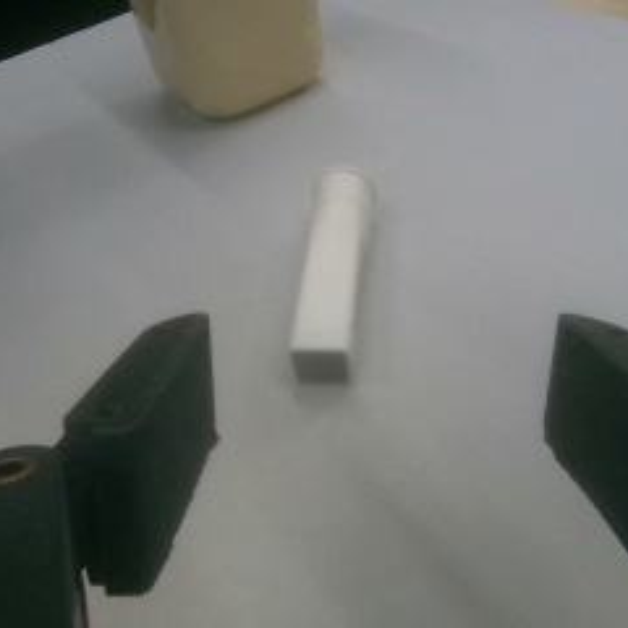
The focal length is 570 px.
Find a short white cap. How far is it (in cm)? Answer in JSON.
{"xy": [333, 276], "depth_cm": 18.9}
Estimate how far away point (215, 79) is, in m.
0.291
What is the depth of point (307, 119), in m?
0.304
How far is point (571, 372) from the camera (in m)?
0.092
